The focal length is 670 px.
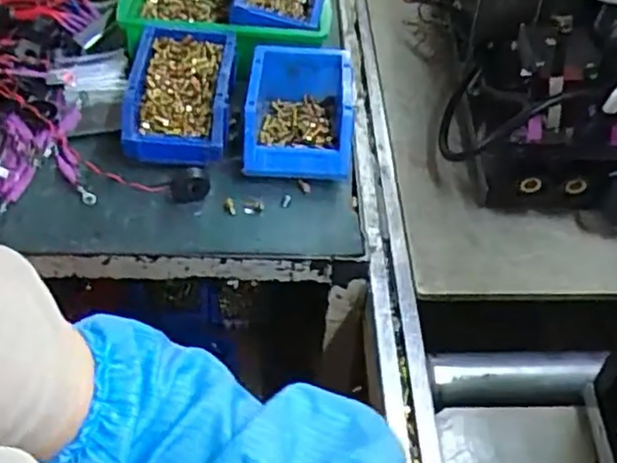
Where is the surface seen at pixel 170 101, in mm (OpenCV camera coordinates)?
(-144, -136, 693)

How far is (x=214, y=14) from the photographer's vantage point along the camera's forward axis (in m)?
0.824

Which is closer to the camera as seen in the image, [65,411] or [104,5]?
[65,411]

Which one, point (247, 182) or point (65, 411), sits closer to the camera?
point (65, 411)

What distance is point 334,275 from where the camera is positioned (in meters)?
0.639

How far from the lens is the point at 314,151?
0.681m

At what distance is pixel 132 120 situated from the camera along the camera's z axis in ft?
2.170

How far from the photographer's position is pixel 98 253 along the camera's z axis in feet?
2.028

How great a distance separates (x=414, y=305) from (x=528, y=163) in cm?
18.7

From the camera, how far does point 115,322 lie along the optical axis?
379 mm

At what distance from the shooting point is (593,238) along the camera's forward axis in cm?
68.8

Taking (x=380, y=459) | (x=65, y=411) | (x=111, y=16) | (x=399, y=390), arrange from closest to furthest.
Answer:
1. (x=65, y=411)
2. (x=380, y=459)
3. (x=399, y=390)
4. (x=111, y=16)

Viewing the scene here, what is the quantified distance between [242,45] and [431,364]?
408 millimetres

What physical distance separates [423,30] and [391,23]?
3.18 inches

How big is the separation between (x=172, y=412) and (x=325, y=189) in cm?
35.3

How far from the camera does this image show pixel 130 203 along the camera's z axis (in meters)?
0.652

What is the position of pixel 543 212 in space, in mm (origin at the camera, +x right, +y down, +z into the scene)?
(250, -20, 705)

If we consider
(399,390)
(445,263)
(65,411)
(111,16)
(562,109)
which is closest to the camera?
(65,411)

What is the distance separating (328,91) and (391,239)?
18.8 centimetres

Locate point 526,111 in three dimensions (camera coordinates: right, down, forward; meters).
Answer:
(0.215, -0.118, 0.647)

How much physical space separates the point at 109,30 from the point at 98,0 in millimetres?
58

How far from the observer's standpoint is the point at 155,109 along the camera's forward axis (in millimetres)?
685
